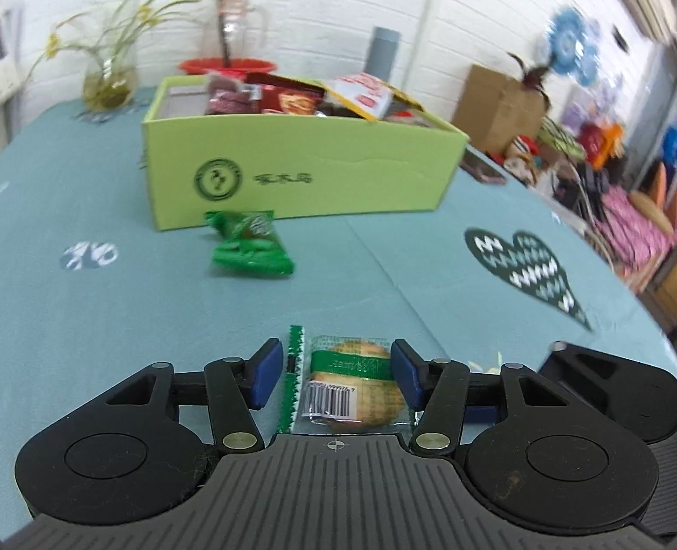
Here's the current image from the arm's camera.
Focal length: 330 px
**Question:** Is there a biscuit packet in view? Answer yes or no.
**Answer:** Yes

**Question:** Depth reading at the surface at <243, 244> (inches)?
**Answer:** 7.9 in

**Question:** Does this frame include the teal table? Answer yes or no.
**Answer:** Yes

